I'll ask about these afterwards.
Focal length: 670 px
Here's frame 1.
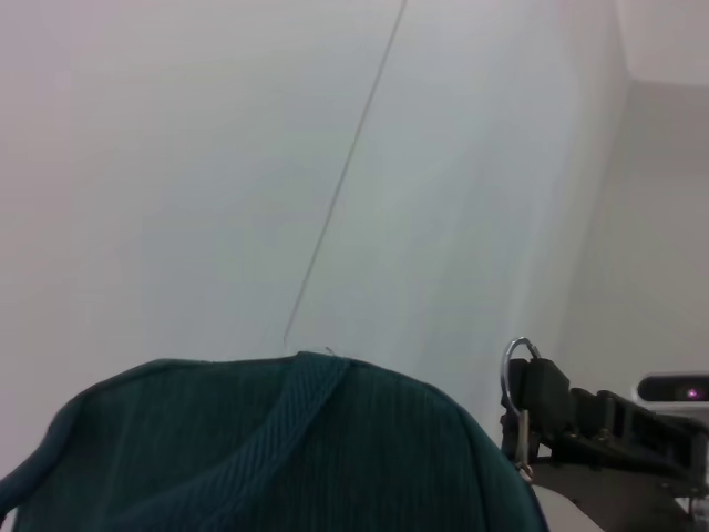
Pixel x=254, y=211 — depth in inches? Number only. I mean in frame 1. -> 22.1
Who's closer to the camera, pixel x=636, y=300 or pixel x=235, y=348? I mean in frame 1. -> pixel x=235, y=348
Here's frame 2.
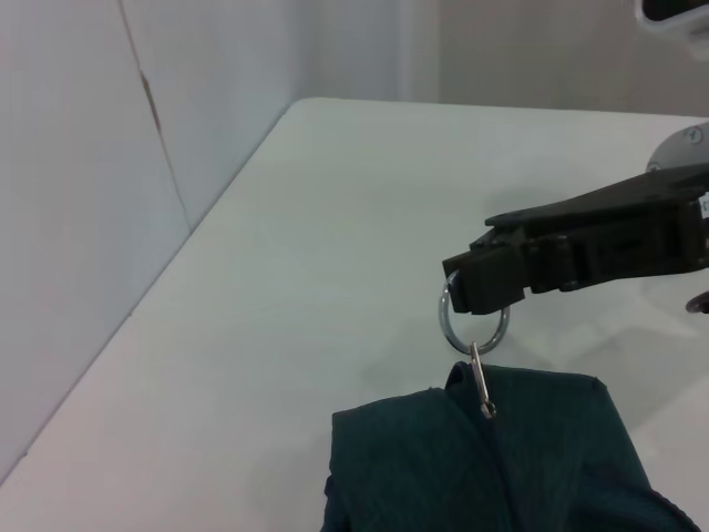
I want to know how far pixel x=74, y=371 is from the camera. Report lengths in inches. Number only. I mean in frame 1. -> 17.8
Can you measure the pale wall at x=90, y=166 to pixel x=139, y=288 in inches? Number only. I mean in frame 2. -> 4.5
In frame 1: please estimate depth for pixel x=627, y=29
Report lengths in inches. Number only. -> 55.2
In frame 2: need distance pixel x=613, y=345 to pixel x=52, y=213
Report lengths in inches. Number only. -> 14.6
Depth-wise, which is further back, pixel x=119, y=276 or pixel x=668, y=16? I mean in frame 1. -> pixel x=668, y=16
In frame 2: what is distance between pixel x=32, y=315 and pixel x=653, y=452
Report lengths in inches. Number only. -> 14.9
